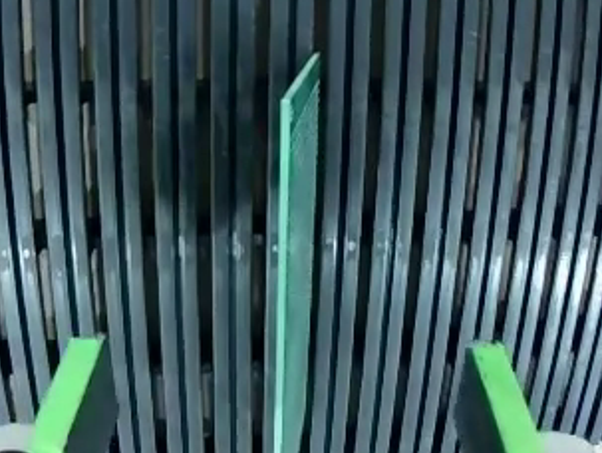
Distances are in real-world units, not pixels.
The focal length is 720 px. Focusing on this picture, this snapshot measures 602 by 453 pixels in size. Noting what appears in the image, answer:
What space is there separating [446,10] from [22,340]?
0.158m

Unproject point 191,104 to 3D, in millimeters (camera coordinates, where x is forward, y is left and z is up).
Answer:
(187, 29, 33)

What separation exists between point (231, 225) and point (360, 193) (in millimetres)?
38

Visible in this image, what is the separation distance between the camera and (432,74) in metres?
0.198

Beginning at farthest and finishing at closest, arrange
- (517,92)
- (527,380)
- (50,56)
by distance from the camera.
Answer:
(527,380) > (517,92) > (50,56)

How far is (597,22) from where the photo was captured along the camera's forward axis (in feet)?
0.639

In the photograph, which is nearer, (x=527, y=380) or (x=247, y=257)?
(x=247, y=257)

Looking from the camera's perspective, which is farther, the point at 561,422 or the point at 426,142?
the point at 561,422

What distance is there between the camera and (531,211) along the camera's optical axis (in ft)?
0.701

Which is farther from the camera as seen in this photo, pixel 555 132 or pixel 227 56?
pixel 555 132

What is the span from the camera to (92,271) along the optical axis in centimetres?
20.3

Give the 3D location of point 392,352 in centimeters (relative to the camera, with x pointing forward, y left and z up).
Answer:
(22.5, -2.9, -4.1)

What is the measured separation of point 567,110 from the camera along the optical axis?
0.677 ft

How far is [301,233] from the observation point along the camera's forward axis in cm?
20.4

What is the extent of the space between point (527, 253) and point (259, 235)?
0.279ft

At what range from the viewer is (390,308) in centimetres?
21.9

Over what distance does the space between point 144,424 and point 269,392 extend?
0.138 feet

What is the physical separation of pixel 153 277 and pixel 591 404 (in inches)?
6.49

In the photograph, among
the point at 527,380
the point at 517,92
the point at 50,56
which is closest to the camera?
the point at 50,56

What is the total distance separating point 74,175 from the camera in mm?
189

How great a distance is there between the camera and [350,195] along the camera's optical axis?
8.01 inches

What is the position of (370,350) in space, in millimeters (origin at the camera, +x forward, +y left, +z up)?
(222, -22, -39)

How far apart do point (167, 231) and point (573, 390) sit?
15.4 centimetres
